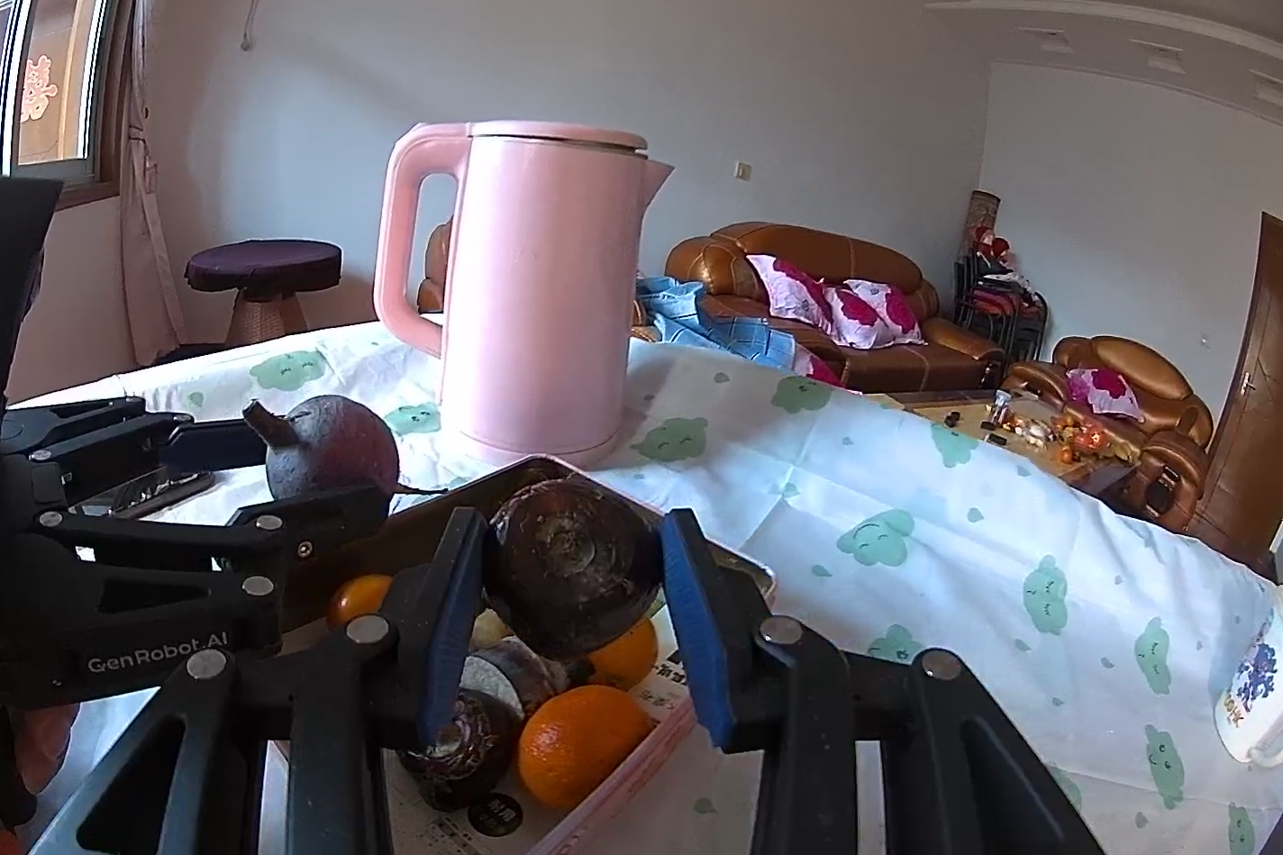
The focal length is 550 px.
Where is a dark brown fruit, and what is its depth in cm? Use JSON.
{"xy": [569, 559], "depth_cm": 11.1}
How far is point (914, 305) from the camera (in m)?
2.976
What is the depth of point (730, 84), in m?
2.540
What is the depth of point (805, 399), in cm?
41.7
